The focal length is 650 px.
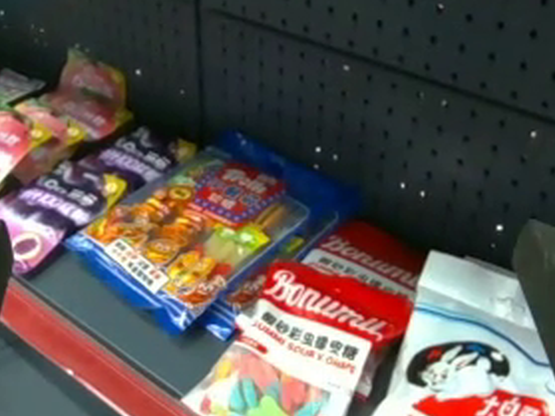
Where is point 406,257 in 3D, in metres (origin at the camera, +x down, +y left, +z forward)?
(0.048, -0.120, 0.631)

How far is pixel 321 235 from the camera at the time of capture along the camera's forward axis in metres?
0.65

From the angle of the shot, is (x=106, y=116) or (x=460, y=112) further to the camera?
(x=106, y=116)

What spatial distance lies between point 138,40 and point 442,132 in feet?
1.23

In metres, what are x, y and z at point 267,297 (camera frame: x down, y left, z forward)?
(0.075, 0.009, 0.541)

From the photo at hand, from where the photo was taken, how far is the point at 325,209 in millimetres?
664

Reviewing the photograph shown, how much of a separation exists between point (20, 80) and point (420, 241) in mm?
591

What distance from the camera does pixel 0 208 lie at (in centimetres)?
66.0

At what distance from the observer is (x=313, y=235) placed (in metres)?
0.65

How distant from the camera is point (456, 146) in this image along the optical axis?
598 mm

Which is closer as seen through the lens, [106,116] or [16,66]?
[106,116]

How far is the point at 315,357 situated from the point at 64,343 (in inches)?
9.01

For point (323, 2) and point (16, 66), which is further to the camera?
point (16, 66)

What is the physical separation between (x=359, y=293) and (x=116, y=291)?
0.716ft

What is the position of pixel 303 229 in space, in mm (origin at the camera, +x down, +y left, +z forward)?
(22, -24, 639)

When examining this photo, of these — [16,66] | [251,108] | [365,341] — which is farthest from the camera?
[16,66]

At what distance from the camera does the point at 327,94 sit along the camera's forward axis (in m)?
0.65

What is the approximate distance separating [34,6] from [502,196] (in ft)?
2.08

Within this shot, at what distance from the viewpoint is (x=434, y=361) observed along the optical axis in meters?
0.49

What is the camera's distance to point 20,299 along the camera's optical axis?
0.59 m

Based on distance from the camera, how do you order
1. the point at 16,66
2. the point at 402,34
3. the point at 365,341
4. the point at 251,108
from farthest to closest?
the point at 16,66, the point at 251,108, the point at 402,34, the point at 365,341

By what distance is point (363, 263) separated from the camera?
615 mm

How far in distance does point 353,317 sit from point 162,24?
1.331 ft
